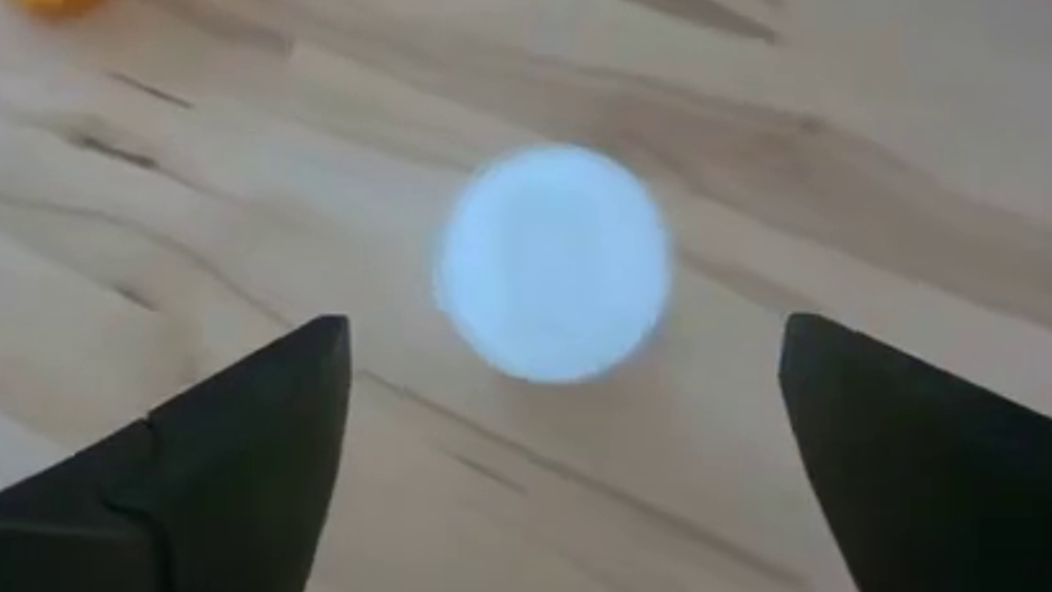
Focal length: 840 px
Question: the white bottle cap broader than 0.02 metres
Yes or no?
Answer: Yes.

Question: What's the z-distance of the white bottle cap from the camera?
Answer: Around 0.161 metres.

